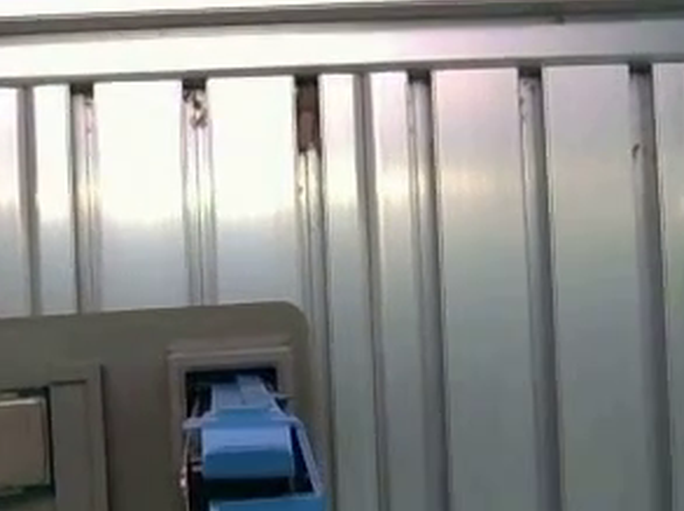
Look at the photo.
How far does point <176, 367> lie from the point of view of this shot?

It's roughly 11.7 inches from the lens.

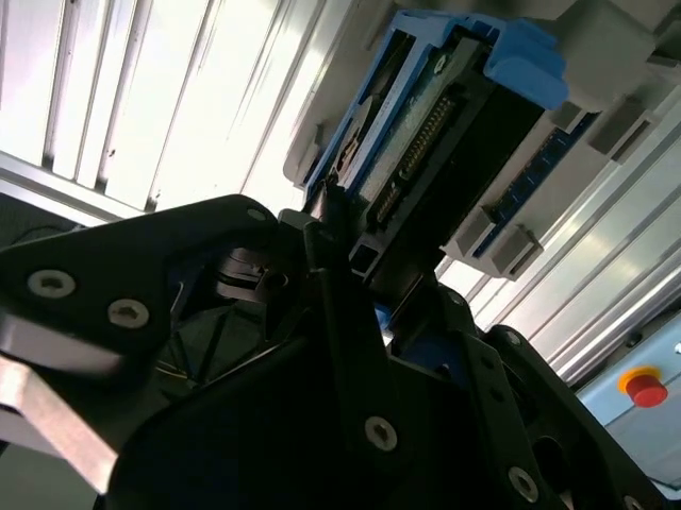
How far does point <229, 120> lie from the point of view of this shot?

It's roughly 11.9 inches from the lens.

